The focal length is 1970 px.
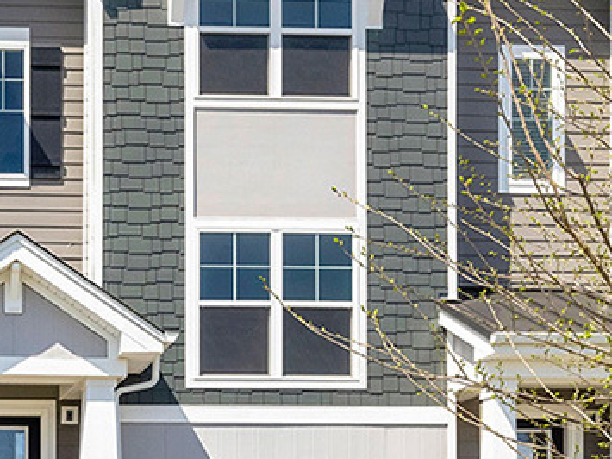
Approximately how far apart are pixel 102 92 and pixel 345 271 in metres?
2.93

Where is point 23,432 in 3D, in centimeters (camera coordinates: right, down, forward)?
(-280, 201, 1948)

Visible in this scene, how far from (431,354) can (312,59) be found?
3.12m

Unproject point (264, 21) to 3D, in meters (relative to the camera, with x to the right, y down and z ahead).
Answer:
(-0.41, -2.04, 19.36)

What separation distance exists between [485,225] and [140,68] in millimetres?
3716

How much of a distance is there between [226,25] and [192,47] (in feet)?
1.35

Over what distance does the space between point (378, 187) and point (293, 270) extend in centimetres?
116

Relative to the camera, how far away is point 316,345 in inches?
758

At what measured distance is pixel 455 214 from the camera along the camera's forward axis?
18488mm

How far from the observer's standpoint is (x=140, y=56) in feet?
63.0

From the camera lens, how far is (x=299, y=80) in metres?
19.4

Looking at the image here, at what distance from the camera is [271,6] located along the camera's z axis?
19335 millimetres

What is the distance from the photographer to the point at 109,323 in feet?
57.9

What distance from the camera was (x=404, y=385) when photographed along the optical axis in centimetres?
1934

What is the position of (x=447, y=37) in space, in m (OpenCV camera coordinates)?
(1.40, -1.90, 19.51)

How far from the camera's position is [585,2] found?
20339 millimetres

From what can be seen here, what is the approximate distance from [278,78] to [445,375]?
333cm

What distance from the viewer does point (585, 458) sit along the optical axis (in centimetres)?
2003
